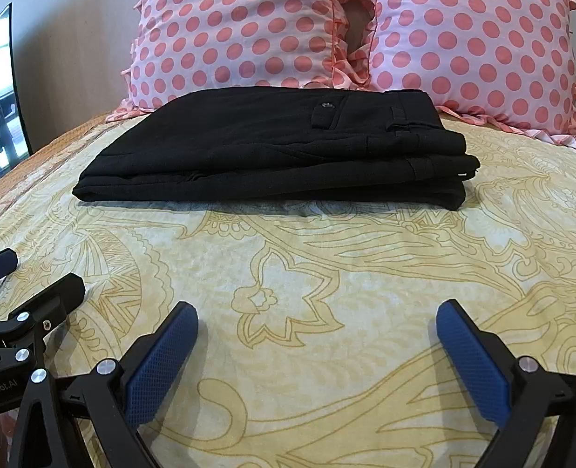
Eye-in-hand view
What's the depth of the spot at (332, 440) in this frame?
Roughly 7.7 cm

What's the depth of the spot at (284, 132) in this frame?
Roughly 22.5 cm

What's the depth of the spot at (141, 350) in this frame?
Roughly 7.8 cm

What's the depth of the spot at (329, 135) in this frame?
Roughly 19.5 cm

What's the depth of the spot at (253, 166) in this frame?
Roughly 17.5 cm

What's the depth of the spot at (255, 125) in this frame?
Roughly 24.7 cm

Work out how far the spot at (284, 132) is from the spot at (179, 227).
Roughly 11.5 cm

How far does the camera sit from the spot at (179, 227)?
Roughly 17.3 cm

